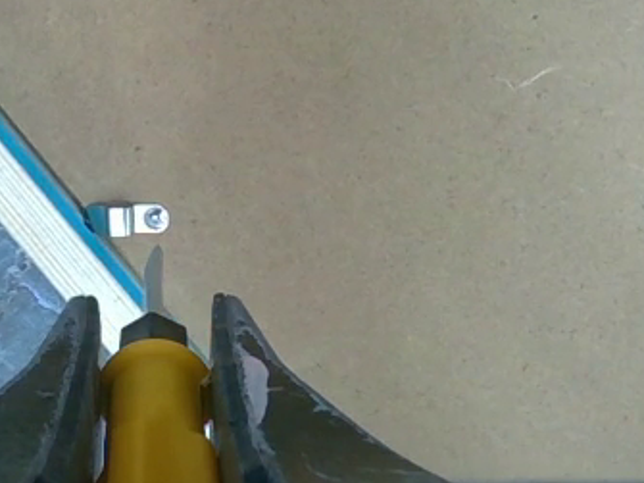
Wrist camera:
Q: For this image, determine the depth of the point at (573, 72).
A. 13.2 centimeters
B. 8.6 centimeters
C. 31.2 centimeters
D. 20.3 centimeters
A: D. 20.3 centimeters
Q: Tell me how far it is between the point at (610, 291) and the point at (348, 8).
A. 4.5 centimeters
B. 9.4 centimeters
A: B. 9.4 centimeters
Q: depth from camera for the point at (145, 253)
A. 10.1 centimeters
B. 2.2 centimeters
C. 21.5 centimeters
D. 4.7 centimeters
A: C. 21.5 centimeters
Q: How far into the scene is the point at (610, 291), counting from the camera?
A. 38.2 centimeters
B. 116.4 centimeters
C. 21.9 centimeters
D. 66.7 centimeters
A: C. 21.9 centimeters
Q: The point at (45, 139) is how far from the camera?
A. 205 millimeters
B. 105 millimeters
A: A. 205 millimeters
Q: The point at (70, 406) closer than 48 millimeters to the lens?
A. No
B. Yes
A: A. No
